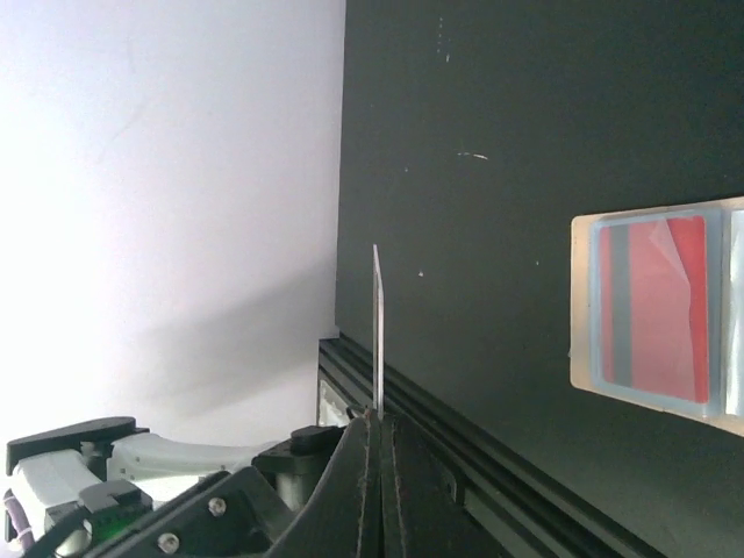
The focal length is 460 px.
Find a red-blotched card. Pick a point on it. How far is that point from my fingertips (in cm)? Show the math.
Where the fingertips would meet: at (380, 438), depth ≈ 9.6 cm
Red-blotched card: at (652, 260), depth ≈ 22.3 cm
Forward = object depth − fingertip depth = 22.3 − 9.6 = 12.7 cm
Right of the fingertips ≈ 13.9 cm
Down from the fingertips ≈ -4.3 cm
Distance = √(forward² + right² + down²) = √(12.7² + 13.9² + (-4.3)²) = 19.3 cm
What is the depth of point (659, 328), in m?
0.22
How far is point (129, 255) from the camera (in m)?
0.63
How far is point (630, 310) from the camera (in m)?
0.23
